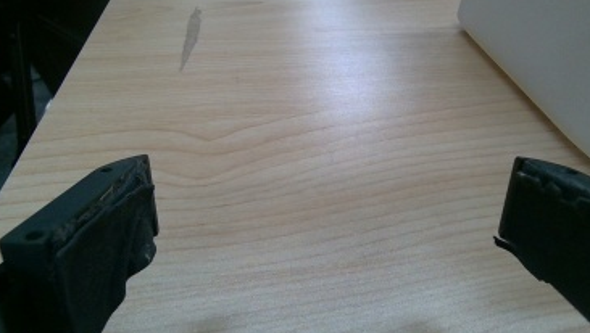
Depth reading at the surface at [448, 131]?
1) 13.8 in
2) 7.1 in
2) 7.1 in
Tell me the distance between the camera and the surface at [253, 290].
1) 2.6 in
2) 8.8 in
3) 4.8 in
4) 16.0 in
3) 4.8 in
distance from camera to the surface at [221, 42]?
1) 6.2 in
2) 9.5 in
2) 9.5 in
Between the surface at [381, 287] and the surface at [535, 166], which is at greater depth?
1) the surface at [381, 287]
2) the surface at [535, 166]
1) the surface at [381, 287]
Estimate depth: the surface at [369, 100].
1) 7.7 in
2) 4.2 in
1) 7.7 in
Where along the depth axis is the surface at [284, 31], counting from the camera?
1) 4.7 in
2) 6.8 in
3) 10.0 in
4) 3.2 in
3) 10.0 in
